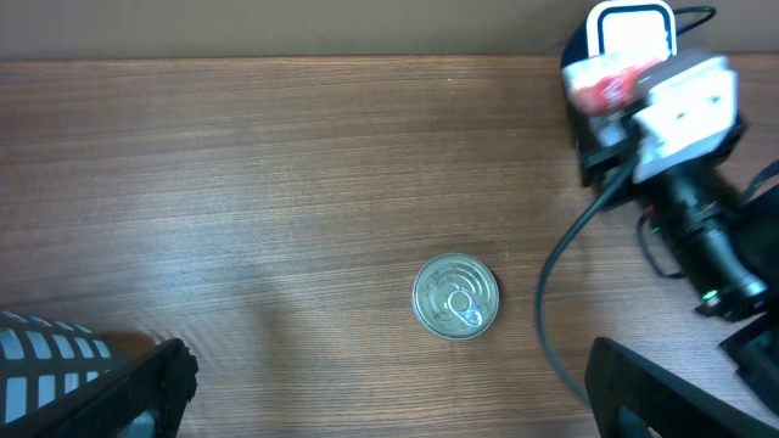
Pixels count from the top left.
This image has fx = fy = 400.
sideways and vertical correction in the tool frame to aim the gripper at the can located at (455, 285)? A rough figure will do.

Move 6 centimeters right and 13 centimeters down.

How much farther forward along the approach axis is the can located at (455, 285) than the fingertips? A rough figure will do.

Still 22 centimeters.

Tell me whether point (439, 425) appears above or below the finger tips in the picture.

Point (439, 425) appears below the finger tips in the picture.

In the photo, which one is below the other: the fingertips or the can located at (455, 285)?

The fingertips appear below the can located at (455, 285) in the photo.

